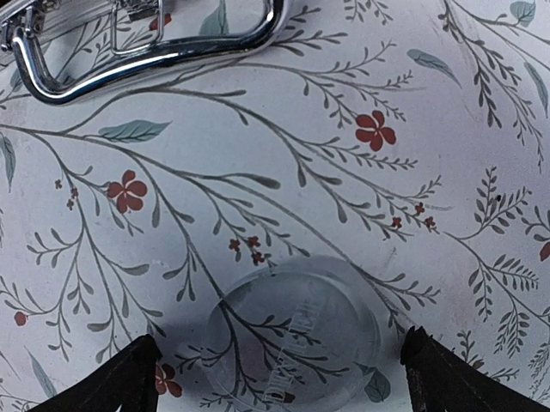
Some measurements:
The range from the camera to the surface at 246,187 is 0.094 m.
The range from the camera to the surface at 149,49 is 0.084 m.
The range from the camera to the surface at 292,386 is 0.095 m.
